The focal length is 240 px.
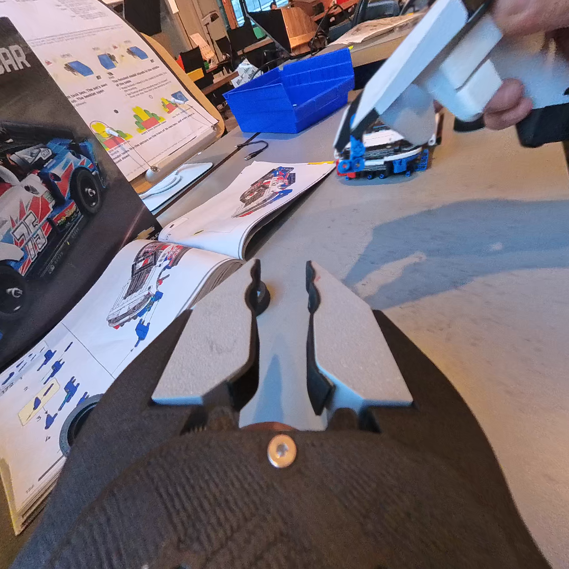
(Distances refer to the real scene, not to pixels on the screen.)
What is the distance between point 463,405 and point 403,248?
0.198m

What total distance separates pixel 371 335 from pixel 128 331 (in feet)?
0.834

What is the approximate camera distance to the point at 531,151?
10.86 inches

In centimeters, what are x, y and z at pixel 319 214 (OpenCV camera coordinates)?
(4.7, -9.4, 31.9)

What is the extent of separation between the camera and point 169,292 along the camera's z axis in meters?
0.258

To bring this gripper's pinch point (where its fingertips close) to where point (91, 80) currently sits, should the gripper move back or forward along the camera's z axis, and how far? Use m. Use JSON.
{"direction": "forward", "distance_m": 0.259}

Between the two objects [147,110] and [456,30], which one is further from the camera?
[147,110]

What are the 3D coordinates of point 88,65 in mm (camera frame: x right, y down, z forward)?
(-341, -381, 415)

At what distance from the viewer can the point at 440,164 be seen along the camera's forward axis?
313 millimetres

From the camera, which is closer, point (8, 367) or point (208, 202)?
point (8, 367)

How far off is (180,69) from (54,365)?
0.633 m

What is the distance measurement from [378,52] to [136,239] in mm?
732

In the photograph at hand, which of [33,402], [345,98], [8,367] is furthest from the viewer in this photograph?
[345,98]

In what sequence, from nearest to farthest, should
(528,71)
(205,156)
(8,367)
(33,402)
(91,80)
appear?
1. (528,71)
2. (33,402)
3. (8,367)
4. (91,80)
5. (205,156)

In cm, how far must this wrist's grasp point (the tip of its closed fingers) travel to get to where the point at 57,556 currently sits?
13.3

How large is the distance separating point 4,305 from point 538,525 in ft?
1.557

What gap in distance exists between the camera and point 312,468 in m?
0.047

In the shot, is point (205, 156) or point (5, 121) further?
point (205, 156)

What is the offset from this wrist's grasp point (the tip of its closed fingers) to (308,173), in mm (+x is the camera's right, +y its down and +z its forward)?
(41, -172, 250)

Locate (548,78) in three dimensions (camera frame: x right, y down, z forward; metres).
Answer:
(0.165, -0.129, 0.149)

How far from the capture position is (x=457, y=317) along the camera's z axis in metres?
0.175

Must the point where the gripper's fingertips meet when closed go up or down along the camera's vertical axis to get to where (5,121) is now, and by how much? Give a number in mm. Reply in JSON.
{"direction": "up", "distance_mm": 154}

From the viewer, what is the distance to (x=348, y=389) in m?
0.066

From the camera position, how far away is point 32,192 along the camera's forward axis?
275 mm

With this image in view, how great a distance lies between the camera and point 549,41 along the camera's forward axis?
0.462ft

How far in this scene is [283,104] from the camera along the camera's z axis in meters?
0.534

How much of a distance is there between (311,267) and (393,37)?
0.787 metres
